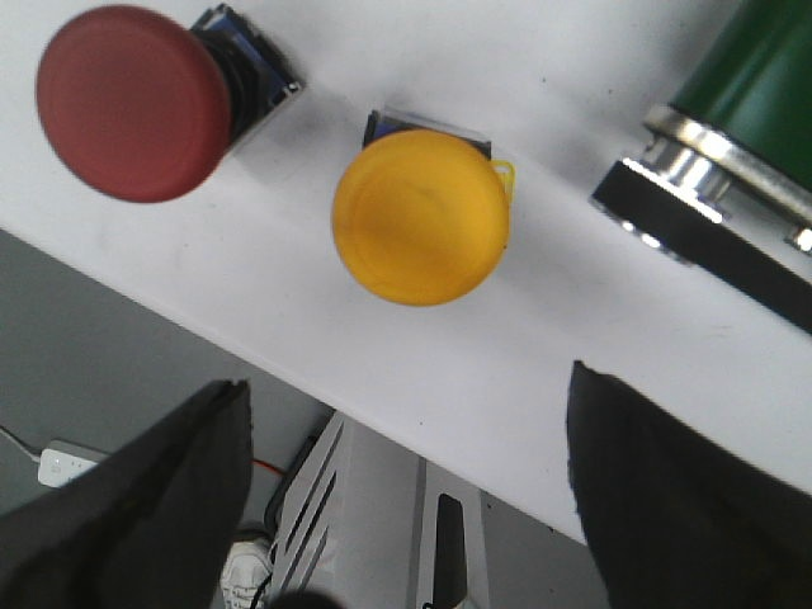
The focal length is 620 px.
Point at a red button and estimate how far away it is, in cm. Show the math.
Pixel: (131, 91)
Opposite edges: (69, 167), (197, 40)
Apparent size = sqrt((197 - 69)^2 + (167 - 40)^2) = 180 px
Physical size: about 3.7 cm
Depth = focal length * physical size / apparent size = 620 * 3.7 / 180 = 12.7 cm
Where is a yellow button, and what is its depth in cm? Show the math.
Pixel: (421, 216)
Opposite edges: (333, 217), (508, 217)
Apparent size = 508 - 333 = 175 px
Physical size: about 3.7 cm
Depth = focal length * physical size / apparent size = 620 * 3.7 / 175 = 13.1 cm
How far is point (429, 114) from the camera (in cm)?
19.5
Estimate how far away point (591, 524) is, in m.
0.107
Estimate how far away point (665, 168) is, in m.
0.132
